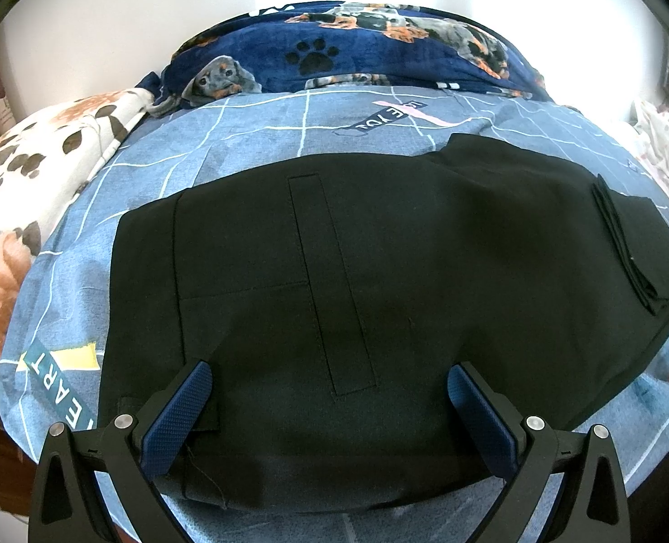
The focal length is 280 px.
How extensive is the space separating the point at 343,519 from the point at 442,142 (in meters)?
0.301

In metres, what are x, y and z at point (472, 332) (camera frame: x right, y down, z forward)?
(0.062, 0.027, 0.113)

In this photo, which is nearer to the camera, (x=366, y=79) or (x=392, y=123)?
(x=392, y=123)

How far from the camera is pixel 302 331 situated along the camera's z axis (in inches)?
4.35

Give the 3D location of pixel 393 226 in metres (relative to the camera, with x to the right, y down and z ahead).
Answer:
(0.029, -0.022, 0.136)

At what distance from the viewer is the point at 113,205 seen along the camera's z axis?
213mm

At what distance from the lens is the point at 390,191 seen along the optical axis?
0.479 ft

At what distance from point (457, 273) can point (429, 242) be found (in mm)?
21

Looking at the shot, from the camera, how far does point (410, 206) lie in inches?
5.62

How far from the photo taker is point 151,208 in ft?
0.455

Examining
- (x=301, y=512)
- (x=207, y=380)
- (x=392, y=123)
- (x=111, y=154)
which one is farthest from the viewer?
(x=111, y=154)

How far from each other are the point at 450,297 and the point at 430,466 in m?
0.075

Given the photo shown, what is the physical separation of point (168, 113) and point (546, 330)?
586 mm

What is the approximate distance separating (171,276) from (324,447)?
0.337 feet

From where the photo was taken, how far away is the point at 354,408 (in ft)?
0.316

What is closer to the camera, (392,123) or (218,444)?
(218,444)

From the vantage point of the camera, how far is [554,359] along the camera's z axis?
4.05 inches

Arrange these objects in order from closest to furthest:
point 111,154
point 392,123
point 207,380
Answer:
point 207,380
point 392,123
point 111,154

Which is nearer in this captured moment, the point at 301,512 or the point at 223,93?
the point at 301,512

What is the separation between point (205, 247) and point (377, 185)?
0.314ft

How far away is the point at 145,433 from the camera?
2.27 inches

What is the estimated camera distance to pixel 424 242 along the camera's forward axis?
0.436 ft

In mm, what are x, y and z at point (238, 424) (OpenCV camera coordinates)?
(-37, 59, 92)
